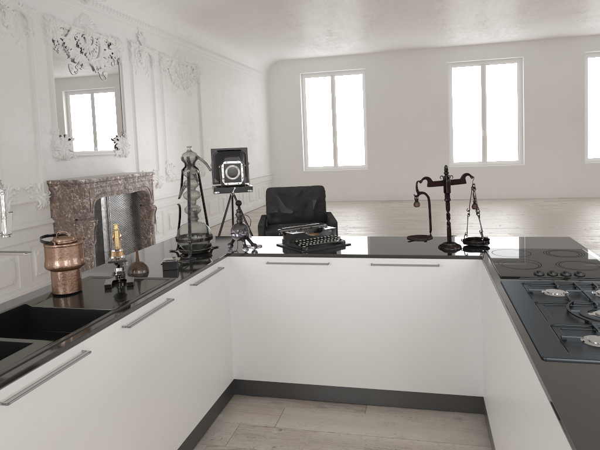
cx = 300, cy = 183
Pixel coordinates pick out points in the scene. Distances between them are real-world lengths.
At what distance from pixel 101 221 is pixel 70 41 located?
2.32m

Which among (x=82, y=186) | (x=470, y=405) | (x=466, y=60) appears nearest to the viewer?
(x=470, y=405)

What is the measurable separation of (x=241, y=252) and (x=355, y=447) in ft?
4.04

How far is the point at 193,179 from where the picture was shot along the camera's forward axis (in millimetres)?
3147

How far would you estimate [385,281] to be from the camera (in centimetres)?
292

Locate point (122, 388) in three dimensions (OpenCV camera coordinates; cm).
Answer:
(-70, 80, 203)

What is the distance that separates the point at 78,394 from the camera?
1.77m

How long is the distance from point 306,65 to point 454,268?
11.6 metres

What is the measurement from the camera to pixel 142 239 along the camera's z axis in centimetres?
711

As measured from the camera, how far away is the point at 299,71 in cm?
1387

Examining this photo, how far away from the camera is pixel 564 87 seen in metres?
12.4

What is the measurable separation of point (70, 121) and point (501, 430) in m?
5.68

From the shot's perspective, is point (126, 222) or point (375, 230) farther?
point (375, 230)

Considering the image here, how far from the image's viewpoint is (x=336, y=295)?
118 inches

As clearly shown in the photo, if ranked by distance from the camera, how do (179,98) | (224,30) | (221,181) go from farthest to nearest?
(224,30) > (179,98) > (221,181)

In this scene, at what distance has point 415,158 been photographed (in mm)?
13339

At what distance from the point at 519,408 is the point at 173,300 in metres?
1.48

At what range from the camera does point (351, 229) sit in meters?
9.19

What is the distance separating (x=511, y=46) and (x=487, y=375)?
38.2 ft

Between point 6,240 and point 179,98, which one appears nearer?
point 6,240

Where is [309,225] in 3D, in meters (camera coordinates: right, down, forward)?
(0.06, 0.28, 3.42)

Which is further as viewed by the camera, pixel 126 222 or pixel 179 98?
pixel 179 98

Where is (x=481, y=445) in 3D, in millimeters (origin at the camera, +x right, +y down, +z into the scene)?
(898, 1297, 2564)
